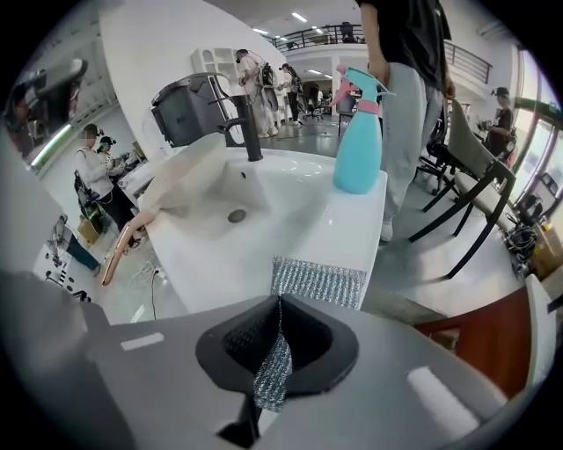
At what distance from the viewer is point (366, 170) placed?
0.605ft

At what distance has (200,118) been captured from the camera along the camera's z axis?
84.0cm

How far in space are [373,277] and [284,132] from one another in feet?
9.936

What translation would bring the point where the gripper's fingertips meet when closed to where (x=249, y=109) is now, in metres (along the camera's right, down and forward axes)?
(-0.073, -0.357, 0.159)

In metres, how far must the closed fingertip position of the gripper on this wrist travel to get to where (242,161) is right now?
0.398

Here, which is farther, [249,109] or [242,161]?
[242,161]

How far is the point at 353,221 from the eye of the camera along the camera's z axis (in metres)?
0.197

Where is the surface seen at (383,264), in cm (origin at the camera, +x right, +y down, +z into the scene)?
(57.0, 20.2, 62.3)

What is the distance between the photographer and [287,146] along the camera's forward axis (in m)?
1.835

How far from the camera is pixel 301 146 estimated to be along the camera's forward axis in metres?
1.776

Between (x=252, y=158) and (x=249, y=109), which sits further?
(x=252, y=158)

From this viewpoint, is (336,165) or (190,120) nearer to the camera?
(336,165)

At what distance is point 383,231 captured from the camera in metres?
0.684

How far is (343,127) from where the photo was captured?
256.0cm

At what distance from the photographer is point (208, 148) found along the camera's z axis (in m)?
0.391

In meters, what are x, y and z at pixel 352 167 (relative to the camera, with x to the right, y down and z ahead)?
(0.119, -0.102, 0.194)

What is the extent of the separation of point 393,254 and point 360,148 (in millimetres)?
773

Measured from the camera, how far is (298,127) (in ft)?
8.794

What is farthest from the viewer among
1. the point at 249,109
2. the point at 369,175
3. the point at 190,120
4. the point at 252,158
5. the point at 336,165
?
the point at 190,120

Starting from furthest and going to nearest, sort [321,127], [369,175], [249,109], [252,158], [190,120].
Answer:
[321,127] → [190,120] → [252,158] → [249,109] → [369,175]

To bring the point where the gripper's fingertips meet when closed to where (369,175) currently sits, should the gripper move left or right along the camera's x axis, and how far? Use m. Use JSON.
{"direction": "right", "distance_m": 0.156}

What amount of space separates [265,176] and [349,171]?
202mm

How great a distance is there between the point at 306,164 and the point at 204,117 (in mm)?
1236

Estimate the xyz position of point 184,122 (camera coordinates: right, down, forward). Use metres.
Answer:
(-0.849, -0.937, 0.826)

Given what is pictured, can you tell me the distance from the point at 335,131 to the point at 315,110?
2.063 meters

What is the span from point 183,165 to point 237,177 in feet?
0.837
